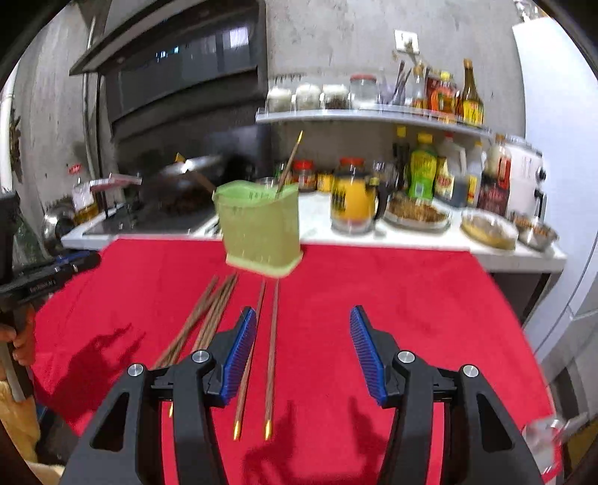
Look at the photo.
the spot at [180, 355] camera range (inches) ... 9.7
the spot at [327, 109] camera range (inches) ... 24.5
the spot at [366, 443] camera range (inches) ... 6.1
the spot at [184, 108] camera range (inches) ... 28.4
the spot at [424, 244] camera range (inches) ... 18.3
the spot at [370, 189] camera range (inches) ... 17.9
